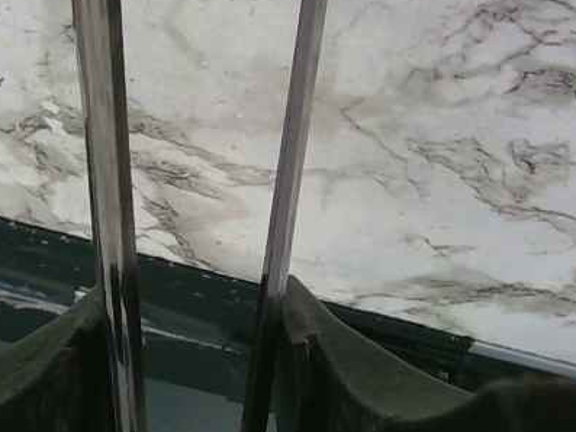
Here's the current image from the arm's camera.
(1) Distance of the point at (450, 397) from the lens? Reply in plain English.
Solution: Looking through the camera, the point at (450, 397) is about 7.0 cm away.
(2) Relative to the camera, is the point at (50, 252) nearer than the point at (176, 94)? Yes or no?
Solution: No.
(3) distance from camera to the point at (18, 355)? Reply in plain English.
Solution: The z-distance from the camera to the point at (18, 355) is 8.6 cm.
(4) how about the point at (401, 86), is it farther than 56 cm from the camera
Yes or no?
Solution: No.
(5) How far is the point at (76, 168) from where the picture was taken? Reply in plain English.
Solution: In this image, the depth of the point at (76, 168) is roughly 27.6 cm.
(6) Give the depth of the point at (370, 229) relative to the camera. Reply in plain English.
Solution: The image puts the point at (370, 229) at a depth of 28.9 cm.
